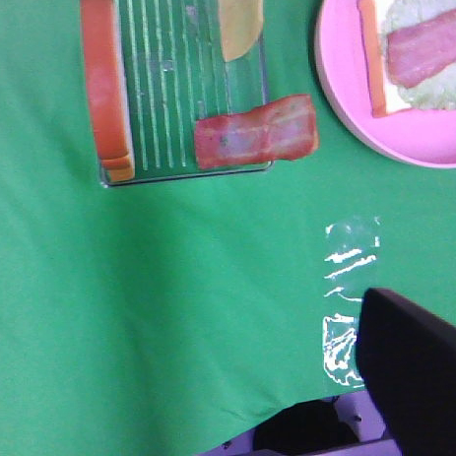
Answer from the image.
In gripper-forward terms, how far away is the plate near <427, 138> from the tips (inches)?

12.3

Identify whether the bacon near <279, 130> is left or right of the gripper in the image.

right

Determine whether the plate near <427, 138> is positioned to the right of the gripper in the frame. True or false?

True

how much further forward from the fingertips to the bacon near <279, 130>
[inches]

9.5

